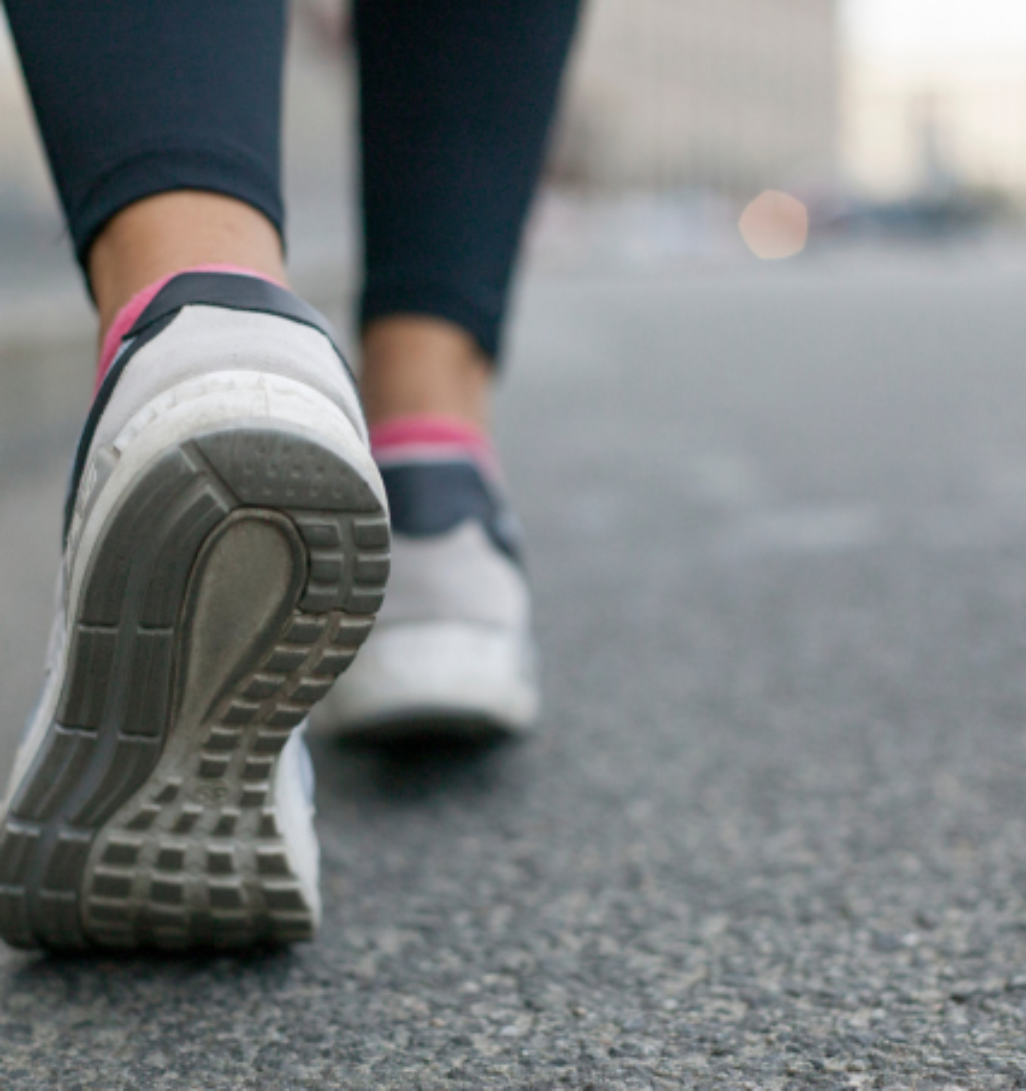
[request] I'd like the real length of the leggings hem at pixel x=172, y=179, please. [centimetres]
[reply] roughly 6.2cm
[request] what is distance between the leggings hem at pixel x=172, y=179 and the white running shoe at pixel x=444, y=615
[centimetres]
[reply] roughly 25.1cm
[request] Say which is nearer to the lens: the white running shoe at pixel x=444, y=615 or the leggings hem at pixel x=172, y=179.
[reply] the leggings hem
